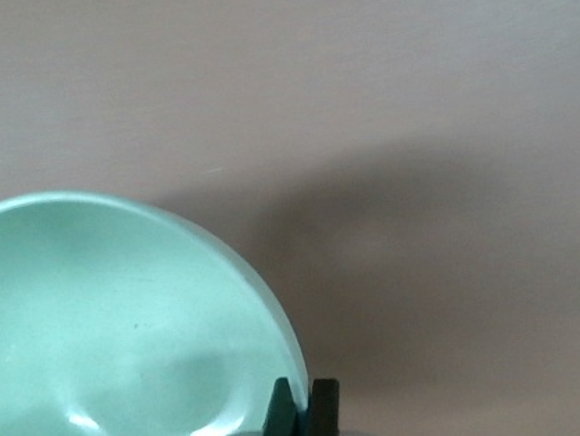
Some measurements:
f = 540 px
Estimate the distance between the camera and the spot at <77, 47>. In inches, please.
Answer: 10.4in
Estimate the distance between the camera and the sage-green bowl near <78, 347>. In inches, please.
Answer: 7.5in
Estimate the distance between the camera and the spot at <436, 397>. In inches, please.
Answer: 10.3in
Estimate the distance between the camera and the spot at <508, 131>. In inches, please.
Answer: 9.0in
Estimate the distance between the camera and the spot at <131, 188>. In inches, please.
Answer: 10.8in
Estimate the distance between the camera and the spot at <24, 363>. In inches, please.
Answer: 7.3in
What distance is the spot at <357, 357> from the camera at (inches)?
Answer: 10.5in
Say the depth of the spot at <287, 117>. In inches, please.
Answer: 9.8in
